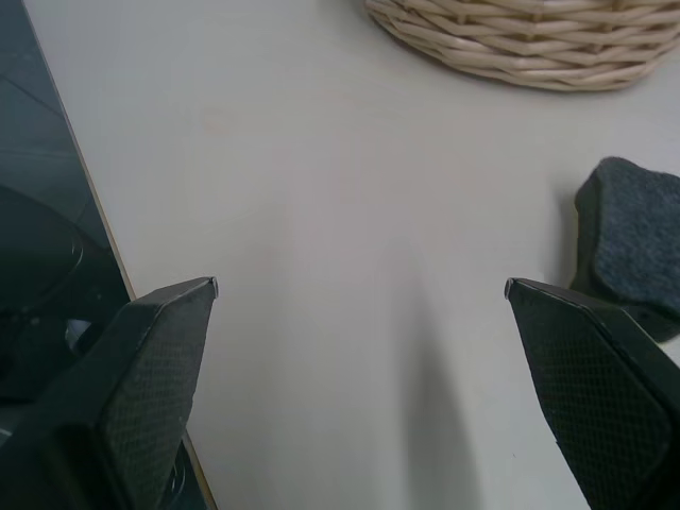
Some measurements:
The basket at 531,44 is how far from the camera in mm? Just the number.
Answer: 200
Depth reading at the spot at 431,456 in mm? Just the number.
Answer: 123
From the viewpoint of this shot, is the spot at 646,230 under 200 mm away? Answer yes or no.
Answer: Yes
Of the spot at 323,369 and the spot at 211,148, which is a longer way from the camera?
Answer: spot at 211,148
